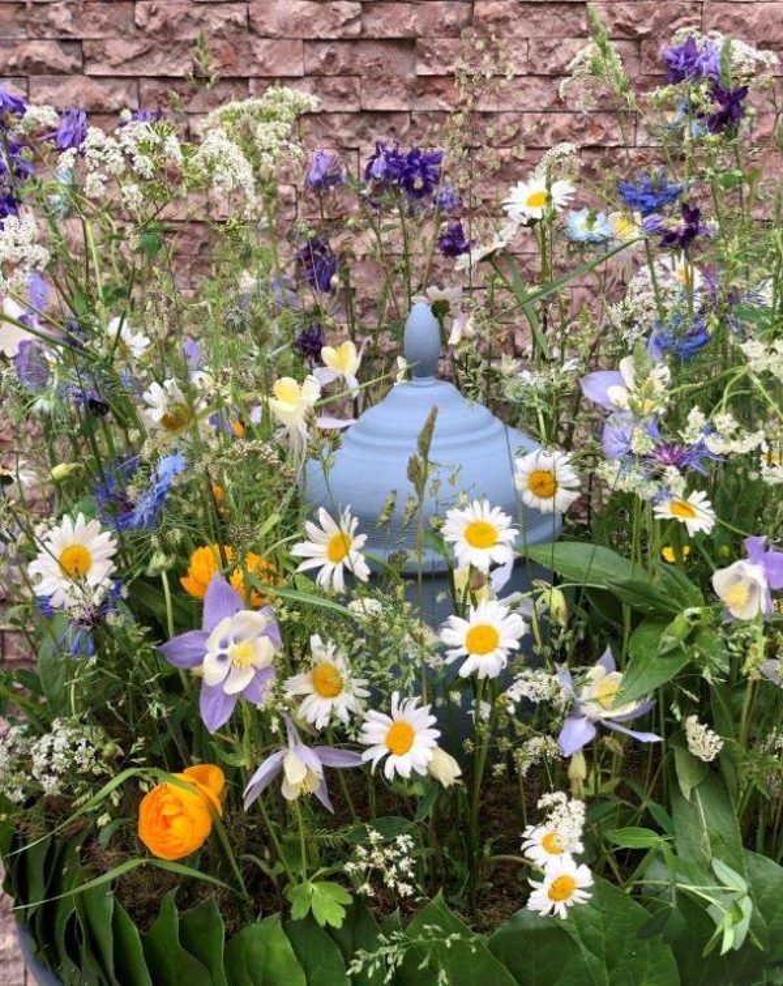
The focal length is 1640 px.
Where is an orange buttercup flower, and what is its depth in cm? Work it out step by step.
Location: (182, 812)
Opposite edges: (150, 852), (218, 767)
Span in the image = √((218 − 150)² + (852 − 767)²) = 109 px
Physical span ≈ 6.7 cm
Depth = focal length × physical span / span in the image = 1640 × 6.7 / 109 = 100.8 cm
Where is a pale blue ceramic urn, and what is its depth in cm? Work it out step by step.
Location: (453, 470)
Opposite edges: (414, 306), (450, 611)
Span in the image = √((450 − 414)² + (611 − 306)²) = 307 px
Physical span ≈ 22.7 cm
Depth = focal length × physical span / span in the image = 1640 × 22.7 / 307 = 121.3 cm
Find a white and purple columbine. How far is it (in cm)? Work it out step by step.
Location: (227, 652)
Opposite edges: (219, 728), (232, 588)
Span in the image = √((232 − 219)² + (728 − 588)²) = 141 px
Physical span ≈ 8.3 cm
Depth = focal length × physical span / span in the image = 1640 × 8.3 / 141 = 96.5 cm
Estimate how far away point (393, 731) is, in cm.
99.8
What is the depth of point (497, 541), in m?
1.030
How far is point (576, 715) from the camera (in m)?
1.039
